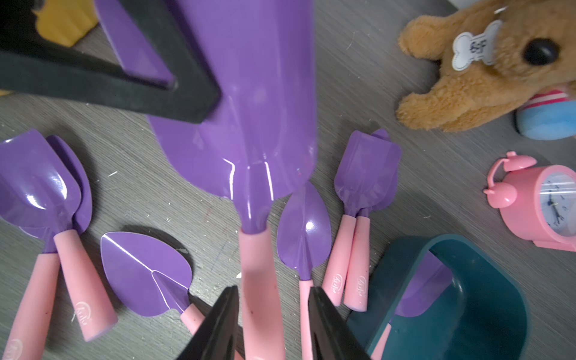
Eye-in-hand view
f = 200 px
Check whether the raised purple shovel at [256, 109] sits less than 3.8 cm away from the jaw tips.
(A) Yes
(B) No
B
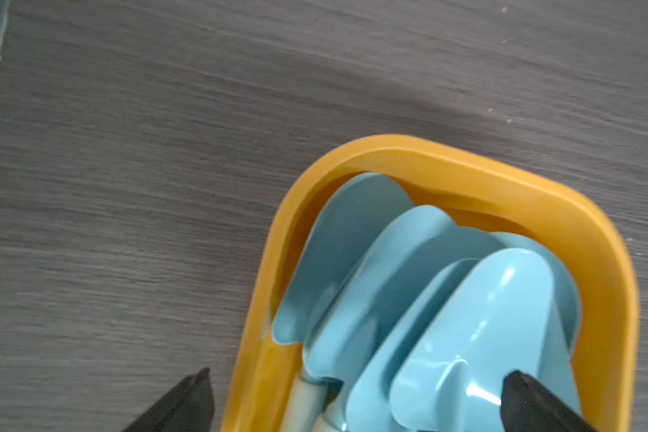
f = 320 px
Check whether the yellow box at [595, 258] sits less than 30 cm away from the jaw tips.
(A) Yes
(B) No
A
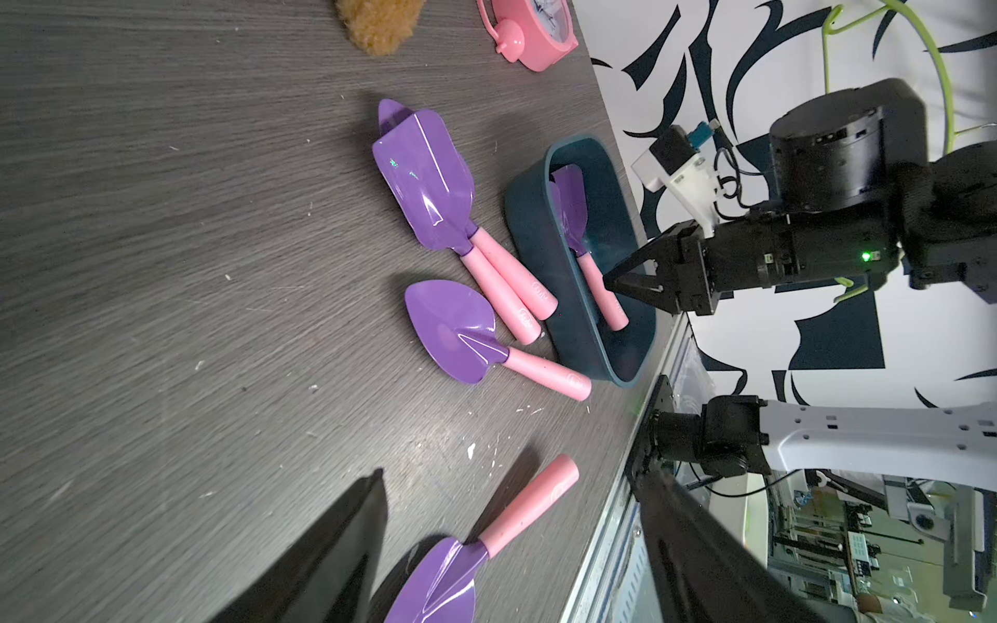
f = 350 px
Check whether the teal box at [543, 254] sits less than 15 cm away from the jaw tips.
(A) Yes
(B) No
B
